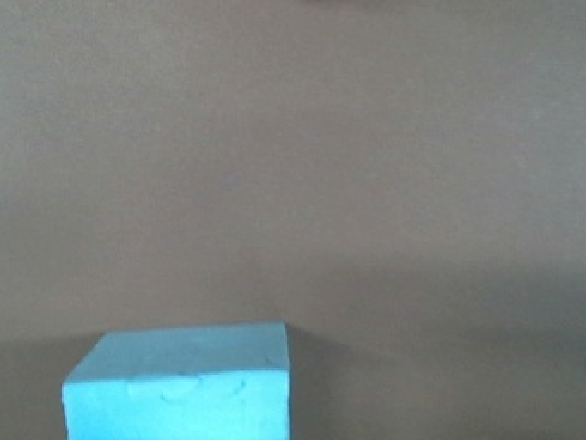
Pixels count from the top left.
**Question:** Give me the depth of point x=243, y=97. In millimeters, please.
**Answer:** About 223 millimeters

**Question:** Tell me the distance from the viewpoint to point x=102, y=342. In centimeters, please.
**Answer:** About 21.4 centimeters

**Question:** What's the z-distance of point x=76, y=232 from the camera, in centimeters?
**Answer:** About 22.4 centimeters

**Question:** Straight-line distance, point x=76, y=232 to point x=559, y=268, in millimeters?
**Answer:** About 166 millimeters

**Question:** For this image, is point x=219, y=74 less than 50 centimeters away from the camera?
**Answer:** Yep

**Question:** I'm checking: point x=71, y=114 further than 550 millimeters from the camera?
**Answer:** Nope

